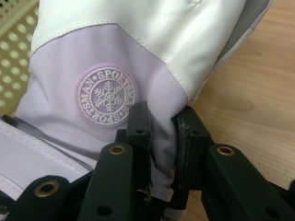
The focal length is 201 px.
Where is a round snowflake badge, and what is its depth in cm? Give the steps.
Pixel: (107, 96)
Edge pixels: (92, 120), (120, 70)
Apparent span = √((120 − 92)² + (120 − 70)²) = 57 px
Actual span ≈ 2.5 cm
Depth = focal length × actual span ÷ apparent span = 201 × 2.5 ÷ 57 = 8.8 cm
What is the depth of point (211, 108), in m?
0.200
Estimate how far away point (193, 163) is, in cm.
7.9
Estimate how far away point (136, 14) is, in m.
0.083
